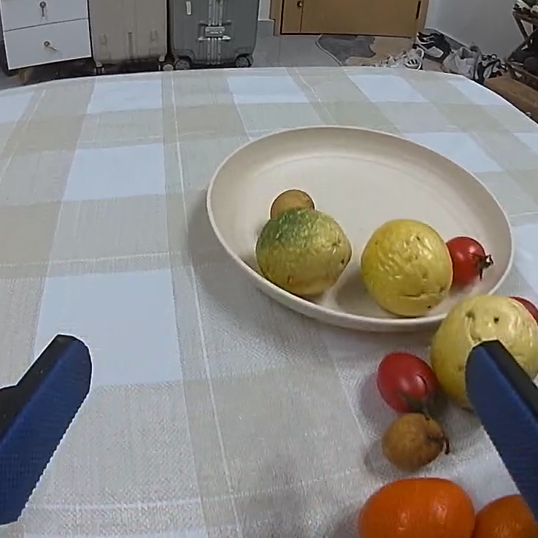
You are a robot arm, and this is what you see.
the yellow fruit at (406,270) physical width: 5 cm
front-most of the yellow fruit at (406,270), the tomato at (406,382): the tomato
3D distance between the yellow fruit at (406,270) and the tomato at (406,382): 6 cm
